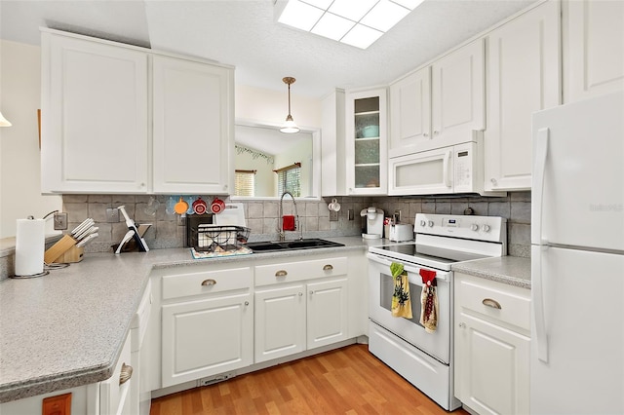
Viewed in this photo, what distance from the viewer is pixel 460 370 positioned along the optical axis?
1688 mm

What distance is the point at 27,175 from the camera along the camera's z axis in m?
2.03

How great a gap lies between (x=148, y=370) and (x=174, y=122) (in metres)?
1.58

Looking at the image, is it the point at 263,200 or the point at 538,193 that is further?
the point at 263,200

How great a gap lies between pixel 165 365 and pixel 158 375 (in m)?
0.06

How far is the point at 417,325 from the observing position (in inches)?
75.7

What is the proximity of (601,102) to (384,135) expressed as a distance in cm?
164

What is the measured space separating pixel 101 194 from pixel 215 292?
42.4 inches

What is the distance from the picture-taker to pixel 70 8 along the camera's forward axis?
1695 mm

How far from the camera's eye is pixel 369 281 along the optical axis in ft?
7.98

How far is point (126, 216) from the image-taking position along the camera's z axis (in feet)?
6.72

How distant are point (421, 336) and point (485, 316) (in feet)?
1.53

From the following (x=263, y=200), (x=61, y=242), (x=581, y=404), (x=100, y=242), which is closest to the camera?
(x=581, y=404)

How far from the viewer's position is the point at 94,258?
192 centimetres

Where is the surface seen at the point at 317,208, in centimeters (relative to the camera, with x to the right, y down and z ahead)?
(5, 1, 298)

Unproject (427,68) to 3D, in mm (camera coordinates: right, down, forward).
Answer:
(868, -1043, 2230)

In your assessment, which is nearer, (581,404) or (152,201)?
(581,404)

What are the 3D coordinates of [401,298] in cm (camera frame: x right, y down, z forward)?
(59, 61, 197)

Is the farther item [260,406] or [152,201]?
[152,201]

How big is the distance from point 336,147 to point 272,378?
1970 millimetres

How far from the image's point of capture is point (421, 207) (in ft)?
8.86

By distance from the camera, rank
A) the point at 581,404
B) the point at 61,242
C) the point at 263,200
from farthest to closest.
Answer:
the point at 263,200, the point at 61,242, the point at 581,404

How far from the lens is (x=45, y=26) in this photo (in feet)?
6.05
